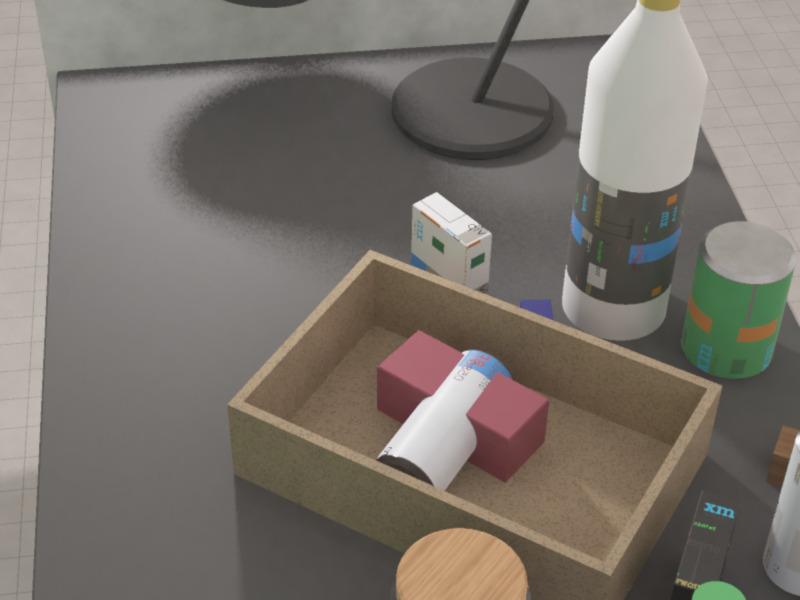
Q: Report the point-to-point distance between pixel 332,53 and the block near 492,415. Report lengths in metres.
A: 0.580 m
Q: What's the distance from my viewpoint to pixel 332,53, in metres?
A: 1.557 m
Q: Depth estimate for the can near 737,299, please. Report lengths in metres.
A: 1.150 m
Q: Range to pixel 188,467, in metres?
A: 1.134 m
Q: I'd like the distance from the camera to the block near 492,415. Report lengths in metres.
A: 1.108 m
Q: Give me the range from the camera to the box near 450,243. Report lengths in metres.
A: 1.218 m
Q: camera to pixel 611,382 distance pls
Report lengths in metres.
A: 1.146 m
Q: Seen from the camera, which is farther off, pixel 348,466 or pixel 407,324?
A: pixel 407,324
